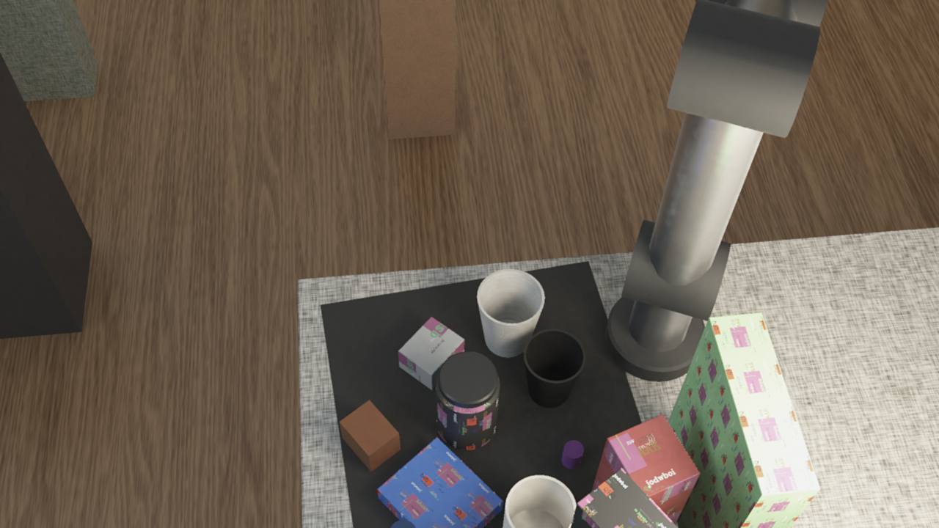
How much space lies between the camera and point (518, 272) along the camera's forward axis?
1.325 metres

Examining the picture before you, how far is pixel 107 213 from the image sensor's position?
100.00 inches

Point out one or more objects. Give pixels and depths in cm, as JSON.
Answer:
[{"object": "cup", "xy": [509, 306], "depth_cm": 137.9}, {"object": "box", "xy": [741, 432], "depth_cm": 98.1}]

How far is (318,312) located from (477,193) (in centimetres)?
123.2

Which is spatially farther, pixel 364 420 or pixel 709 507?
pixel 364 420

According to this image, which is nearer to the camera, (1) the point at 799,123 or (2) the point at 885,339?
(2) the point at 885,339

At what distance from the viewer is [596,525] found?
0.924 meters

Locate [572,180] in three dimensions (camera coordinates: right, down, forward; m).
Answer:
(0.261, -0.213, 2.624)

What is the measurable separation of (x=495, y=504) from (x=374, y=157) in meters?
1.563

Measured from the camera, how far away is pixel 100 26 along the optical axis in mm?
2914

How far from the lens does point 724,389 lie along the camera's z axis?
101.9 centimetres

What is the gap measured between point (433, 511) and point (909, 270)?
29.98 inches

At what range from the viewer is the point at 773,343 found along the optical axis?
1.389 m

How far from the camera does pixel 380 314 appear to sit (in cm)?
140.4

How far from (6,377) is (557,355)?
1.488 meters

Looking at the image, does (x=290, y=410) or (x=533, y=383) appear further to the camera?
(x=290, y=410)

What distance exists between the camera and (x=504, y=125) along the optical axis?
8.946ft

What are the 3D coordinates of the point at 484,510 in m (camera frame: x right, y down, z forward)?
(0.018, 0.290, 1.219)
